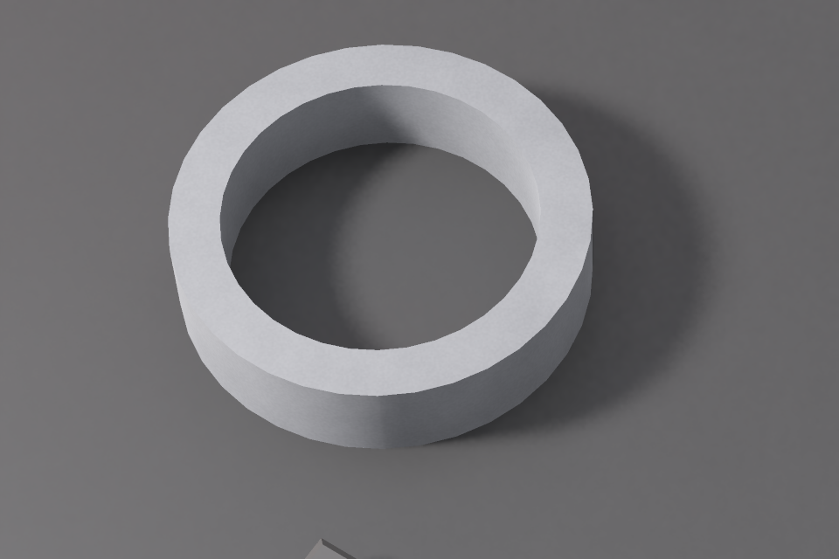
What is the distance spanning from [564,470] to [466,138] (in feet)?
0.303

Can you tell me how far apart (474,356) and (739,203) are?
0.090m

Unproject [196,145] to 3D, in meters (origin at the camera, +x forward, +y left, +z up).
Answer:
(0.763, 0.054, 0.032)

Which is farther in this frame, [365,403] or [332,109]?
[332,109]

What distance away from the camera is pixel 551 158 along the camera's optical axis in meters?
0.756

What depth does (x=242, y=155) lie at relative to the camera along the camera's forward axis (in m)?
0.762

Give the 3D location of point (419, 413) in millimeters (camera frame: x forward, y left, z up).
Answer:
(730, 0, -31)

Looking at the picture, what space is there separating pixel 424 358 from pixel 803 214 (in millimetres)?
109

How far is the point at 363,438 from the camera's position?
0.739m

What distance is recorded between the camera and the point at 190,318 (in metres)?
0.748

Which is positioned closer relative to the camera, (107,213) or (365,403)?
(365,403)

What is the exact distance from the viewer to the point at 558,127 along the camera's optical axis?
761mm

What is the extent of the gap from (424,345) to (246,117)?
0.079 metres

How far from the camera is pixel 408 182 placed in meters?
0.784

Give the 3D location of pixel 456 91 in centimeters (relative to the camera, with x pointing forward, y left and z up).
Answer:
(76.9, -0.9, 4.6)

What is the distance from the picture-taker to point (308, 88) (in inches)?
30.36

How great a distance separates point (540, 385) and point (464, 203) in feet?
0.182

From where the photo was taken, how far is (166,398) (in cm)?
75.3

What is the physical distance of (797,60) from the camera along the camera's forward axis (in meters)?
0.799

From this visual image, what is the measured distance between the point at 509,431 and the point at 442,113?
0.276ft
